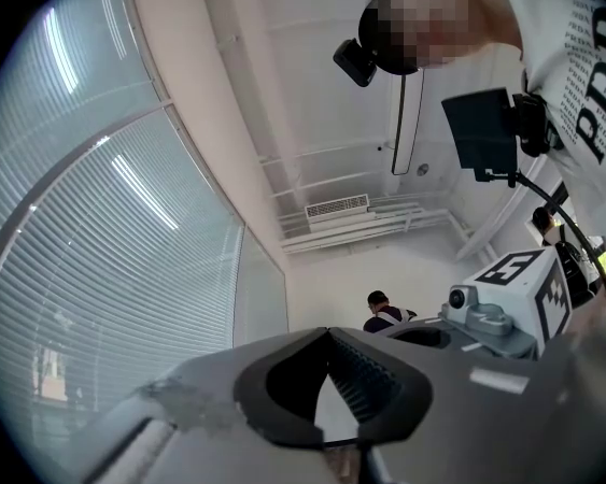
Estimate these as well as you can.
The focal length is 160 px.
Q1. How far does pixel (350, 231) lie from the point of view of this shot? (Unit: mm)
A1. 2338 mm

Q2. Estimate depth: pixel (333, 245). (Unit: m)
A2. 2.680 m

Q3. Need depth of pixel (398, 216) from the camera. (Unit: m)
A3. 2.266 m

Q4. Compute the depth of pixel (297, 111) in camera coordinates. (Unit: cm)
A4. 144.9 cm

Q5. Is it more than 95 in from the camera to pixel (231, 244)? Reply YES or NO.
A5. NO

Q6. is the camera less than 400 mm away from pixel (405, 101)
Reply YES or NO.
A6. NO

